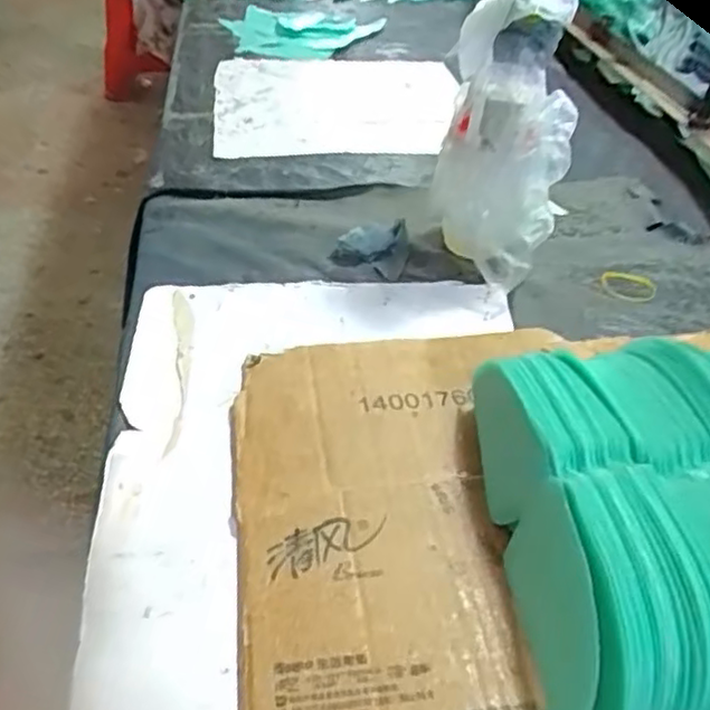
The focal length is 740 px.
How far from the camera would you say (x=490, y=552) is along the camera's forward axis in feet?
1.369

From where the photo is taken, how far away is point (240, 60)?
0.986 meters

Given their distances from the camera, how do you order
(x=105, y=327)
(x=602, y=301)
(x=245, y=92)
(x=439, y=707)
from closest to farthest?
(x=439, y=707), (x=602, y=301), (x=245, y=92), (x=105, y=327)

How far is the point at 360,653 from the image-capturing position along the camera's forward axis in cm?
36.6

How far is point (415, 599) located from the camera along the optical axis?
392 millimetres

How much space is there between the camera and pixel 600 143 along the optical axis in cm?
83.4

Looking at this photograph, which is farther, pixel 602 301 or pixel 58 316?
pixel 58 316

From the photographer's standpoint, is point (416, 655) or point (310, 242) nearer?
point (416, 655)

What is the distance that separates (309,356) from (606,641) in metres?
0.278

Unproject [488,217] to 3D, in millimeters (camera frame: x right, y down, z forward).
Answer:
(110, -114, 615)

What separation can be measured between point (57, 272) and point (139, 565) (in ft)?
5.015

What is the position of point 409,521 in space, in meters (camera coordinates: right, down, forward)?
(0.032, 0.097, 0.432)

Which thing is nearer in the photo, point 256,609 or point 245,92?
point 256,609

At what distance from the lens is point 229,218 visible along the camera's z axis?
0.687 metres

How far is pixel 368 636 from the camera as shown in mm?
374

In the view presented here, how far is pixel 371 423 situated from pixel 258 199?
1.010ft

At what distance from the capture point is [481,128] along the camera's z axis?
579 mm

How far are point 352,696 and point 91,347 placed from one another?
4.624 feet

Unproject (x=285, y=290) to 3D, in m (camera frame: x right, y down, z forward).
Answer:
(-0.056, -0.053, 0.604)

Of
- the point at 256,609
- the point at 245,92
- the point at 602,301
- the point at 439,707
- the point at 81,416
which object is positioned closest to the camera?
the point at 439,707

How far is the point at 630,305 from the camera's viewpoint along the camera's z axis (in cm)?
61.3

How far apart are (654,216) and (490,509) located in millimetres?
431

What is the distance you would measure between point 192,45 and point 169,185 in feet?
1.555
